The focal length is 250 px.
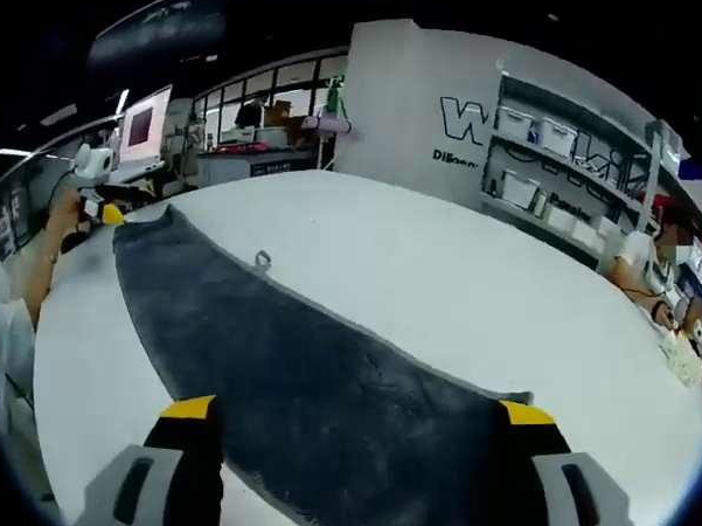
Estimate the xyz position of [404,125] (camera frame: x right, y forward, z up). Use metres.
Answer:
(0.544, 2.243, 1.451)

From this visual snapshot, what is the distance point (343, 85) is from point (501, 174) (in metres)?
1.93

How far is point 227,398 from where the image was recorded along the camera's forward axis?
5.51 inches

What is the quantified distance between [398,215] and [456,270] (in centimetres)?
27.7

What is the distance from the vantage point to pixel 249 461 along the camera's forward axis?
3.97 inches

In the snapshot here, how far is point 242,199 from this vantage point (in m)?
0.65

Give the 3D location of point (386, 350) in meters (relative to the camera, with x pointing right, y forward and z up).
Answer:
(0.032, 0.210, -0.078)

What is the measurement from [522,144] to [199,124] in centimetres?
459.4

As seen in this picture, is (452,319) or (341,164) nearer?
(452,319)

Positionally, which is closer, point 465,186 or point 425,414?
point 425,414

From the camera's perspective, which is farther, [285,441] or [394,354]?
[394,354]

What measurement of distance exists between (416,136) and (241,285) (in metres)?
2.52

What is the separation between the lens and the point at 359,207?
64.4 centimetres

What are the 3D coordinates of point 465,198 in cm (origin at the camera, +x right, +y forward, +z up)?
(115.6, 225.7, 68.3)

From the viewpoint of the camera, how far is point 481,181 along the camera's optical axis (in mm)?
2098

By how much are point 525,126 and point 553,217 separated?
0.75 m

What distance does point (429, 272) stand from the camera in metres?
0.38

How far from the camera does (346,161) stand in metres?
2.62

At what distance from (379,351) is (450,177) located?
2.48 meters

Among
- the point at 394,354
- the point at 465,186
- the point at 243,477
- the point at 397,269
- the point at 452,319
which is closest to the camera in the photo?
the point at 243,477

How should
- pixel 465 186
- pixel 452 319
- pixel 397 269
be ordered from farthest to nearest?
pixel 465 186
pixel 397 269
pixel 452 319

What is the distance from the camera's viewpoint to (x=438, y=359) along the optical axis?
221 millimetres

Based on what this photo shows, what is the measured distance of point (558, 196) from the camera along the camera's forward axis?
66.18 inches
